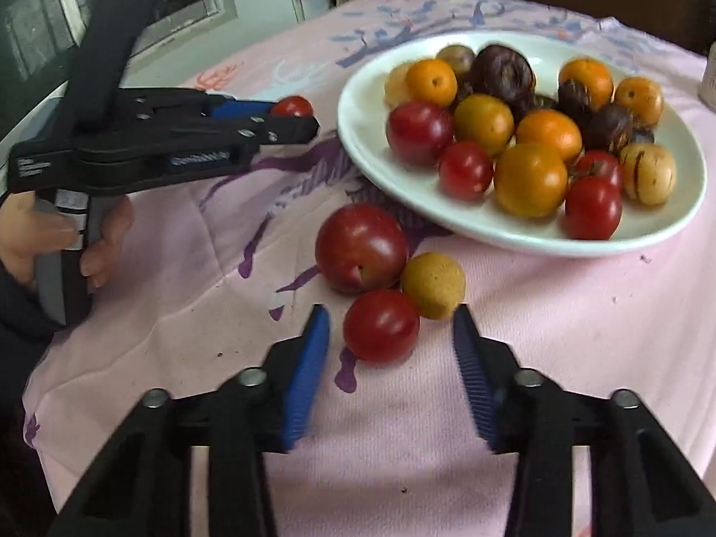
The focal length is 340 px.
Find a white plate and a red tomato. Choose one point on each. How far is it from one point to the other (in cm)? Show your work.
White plate: pixel (367, 121), depth ≈ 22.1 cm
Red tomato: pixel (382, 323), depth ≈ 12.1 cm
Offset in the image plane ≈ 10.7 cm
Depth offset = 22.1 - 12.1 = 10.0 cm
Total distance = sqrt(offset in the image plane^2 + depth offset^2) = sqrt(10.7^2 + 10.0^2) = 14.6 cm
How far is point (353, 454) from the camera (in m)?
0.107
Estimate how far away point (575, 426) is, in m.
0.064
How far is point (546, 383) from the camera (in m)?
0.074
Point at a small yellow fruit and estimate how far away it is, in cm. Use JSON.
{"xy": [434, 283], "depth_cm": 13.3}
